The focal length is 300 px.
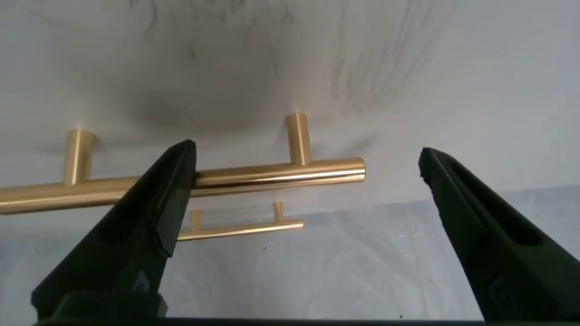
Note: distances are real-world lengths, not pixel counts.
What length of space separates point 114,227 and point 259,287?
16.72 inches

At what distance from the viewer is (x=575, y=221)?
514mm

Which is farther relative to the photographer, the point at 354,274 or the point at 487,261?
the point at 354,274

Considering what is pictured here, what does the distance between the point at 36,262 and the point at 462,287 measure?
0.685 m

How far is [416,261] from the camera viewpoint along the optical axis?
1.608ft

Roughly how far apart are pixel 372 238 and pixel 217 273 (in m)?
0.259

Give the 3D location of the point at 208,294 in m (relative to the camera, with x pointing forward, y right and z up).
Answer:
(0.465, -0.124, -0.208)

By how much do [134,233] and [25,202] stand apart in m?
0.099

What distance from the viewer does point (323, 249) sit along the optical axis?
48.4 cm

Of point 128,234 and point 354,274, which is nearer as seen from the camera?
point 128,234

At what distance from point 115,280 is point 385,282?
1.605ft

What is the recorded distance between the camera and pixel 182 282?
1.524ft

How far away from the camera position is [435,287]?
0.487 meters

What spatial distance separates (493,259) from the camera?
86mm

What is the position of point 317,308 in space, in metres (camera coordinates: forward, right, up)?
(0.472, 0.047, -0.233)

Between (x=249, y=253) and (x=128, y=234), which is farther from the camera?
(x=249, y=253)

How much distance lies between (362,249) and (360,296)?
0.075 m

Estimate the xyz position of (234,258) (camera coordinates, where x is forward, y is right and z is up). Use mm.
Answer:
(475, -86, -154)

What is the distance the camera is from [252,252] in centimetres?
47.7

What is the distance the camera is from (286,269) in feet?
1.566

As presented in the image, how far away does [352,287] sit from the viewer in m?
0.479
